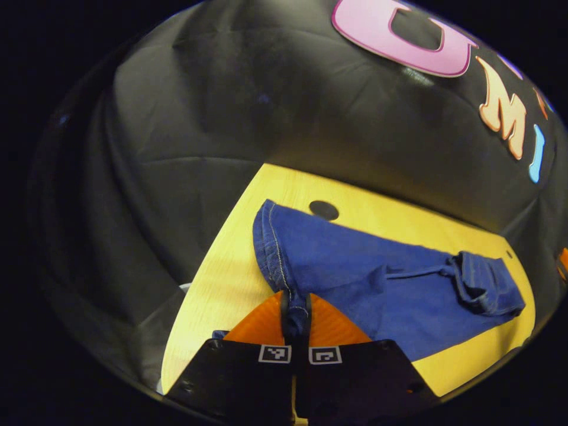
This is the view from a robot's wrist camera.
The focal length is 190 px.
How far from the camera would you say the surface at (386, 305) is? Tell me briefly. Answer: The camera is 17.5 cm from the surface at (386, 305).
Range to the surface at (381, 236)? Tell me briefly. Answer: Looks like 31.5 cm.
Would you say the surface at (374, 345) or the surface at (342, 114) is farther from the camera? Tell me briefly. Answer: I'd go with the surface at (342, 114).
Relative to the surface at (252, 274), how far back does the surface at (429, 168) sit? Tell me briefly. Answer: About 13.1 cm further away.
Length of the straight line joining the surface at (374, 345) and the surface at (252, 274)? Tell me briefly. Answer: roughly 16.7 cm
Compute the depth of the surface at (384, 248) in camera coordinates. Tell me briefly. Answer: About 26.5 cm.
